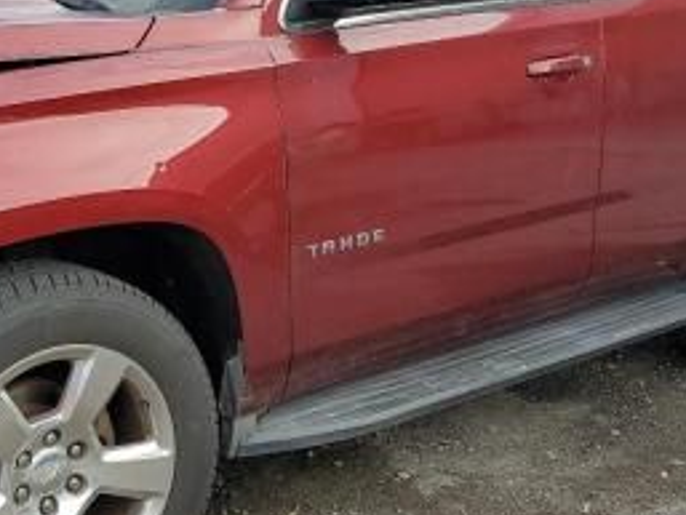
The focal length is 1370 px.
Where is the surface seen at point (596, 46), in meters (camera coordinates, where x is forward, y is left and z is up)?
(3.97, -0.70, 0.59)

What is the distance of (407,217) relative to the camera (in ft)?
11.4

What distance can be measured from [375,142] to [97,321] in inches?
35.1

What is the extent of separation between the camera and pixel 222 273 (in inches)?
121

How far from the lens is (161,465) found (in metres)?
2.99

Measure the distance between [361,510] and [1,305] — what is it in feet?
4.82

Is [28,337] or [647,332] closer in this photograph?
[28,337]

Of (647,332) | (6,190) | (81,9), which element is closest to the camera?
(6,190)

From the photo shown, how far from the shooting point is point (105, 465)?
2.90 meters

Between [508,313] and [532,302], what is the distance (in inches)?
4.1

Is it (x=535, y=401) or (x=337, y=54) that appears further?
(x=535, y=401)

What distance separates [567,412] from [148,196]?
7.27ft

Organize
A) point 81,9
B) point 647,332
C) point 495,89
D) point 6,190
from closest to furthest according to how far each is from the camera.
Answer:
1. point 6,190
2. point 81,9
3. point 495,89
4. point 647,332

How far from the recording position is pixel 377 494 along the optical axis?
12.8 ft

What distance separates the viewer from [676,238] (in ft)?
14.7

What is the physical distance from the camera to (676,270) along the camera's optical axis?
4.60 metres

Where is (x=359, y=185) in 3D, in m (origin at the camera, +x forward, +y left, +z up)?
(3.30, -0.04, 0.17)

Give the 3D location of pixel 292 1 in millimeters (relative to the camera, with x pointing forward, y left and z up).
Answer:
(3198, 118, 596)

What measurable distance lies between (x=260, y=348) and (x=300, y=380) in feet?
0.74

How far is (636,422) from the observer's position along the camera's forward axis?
181 inches

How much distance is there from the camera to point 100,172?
2.74 m

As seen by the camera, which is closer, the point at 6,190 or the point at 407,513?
the point at 6,190

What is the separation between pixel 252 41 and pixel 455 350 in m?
1.22
